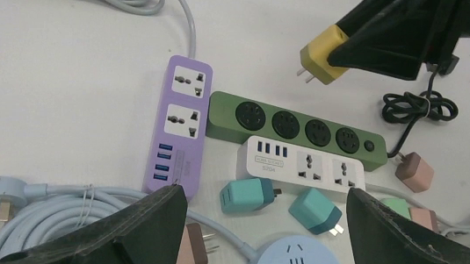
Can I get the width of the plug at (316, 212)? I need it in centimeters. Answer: Approximately 4 cm.
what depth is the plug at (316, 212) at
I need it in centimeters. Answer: About 37 cm from the camera.
